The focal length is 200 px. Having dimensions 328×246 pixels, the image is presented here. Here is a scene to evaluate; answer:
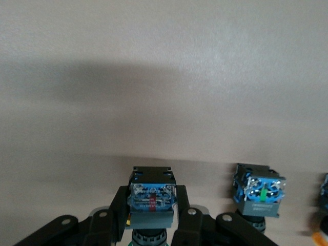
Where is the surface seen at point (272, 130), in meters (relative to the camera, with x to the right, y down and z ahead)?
(0.100, 0.006, 0.184)

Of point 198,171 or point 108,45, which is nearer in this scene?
point 108,45

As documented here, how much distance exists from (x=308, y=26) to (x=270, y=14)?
3.4 centimetres

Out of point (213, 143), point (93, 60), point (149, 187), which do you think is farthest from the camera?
point (213, 143)

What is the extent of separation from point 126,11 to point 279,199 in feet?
0.660

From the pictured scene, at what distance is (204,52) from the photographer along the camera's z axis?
165 mm

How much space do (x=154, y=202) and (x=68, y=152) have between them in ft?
0.314

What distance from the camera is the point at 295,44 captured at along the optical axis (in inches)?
6.51

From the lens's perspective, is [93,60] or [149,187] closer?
[149,187]

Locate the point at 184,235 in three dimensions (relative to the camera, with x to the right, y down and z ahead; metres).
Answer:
(0.009, 0.050, 0.089)

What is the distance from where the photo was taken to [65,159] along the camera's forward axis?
0.185m

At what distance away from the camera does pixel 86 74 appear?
0.544 ft

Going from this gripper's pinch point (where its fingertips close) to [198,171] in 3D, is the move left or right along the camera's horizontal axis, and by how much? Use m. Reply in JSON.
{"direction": "right", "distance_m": 0.043}

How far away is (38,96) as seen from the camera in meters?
0.169

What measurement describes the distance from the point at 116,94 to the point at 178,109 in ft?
0.180

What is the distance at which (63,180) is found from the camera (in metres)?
0.190

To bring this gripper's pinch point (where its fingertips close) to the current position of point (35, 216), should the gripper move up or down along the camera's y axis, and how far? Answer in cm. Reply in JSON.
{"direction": "down", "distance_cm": 3.5}

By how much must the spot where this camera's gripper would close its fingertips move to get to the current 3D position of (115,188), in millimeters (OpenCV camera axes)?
(-37, 4, 30)

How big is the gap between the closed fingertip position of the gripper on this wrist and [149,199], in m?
0.021

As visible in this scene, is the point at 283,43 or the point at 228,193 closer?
the point at 283,43

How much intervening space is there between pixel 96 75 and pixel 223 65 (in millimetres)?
108

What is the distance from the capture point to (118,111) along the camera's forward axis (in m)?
0.175

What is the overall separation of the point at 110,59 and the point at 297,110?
173 millimetres

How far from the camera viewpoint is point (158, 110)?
176 mm

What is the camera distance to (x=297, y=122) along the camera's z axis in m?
0.183

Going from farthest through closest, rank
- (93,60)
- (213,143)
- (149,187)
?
(213,143)
(93,60)
(149,187)

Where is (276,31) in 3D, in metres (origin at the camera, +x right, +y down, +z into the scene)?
(0.092, -0.076, 0.162)
